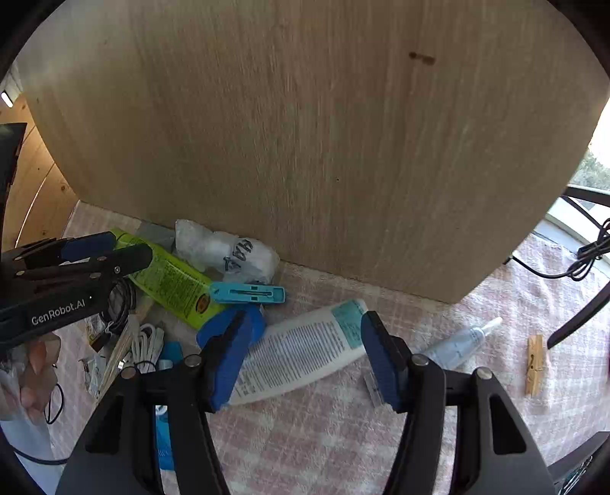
Q1. depth from camera for the spot at [397, 353]
Measure in centimeters. Just the number.
A1. 7.8

Q2. Say how far the white tube at [301, 354] is from the spot at [397, 353]. Measure in centimeters. Just the number.
A2. 7.6

Q3. Identify whichever of the white tube at [301, 354] and the spot at [161, 101] lies farther from the camera.
A3. white tube at [301, 354]

Q4. Depth to the spot at [271, 273], please. Measure in centimeters. Just the number.
A4. 16.6

Q5. Of the two, the spot at [472, 286] and the spot at [438, 333], which is closest to the camera?
A5. spot at [472, 286]

Q6. What's the range from the camera to the spot at [427, 350] (centimeters)? Just the number.
A6. 14.6

Q7. Checking: how far is the spot at [334, 393] from my camera right now (centimeters)? Just the number.
A7. 14.6

